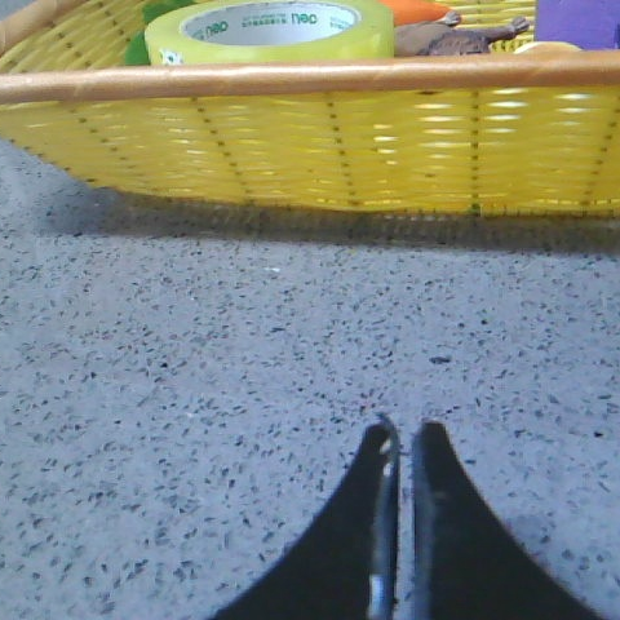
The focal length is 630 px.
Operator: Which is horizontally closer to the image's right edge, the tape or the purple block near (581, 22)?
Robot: The purple block.
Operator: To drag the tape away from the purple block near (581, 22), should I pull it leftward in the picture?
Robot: Yes.
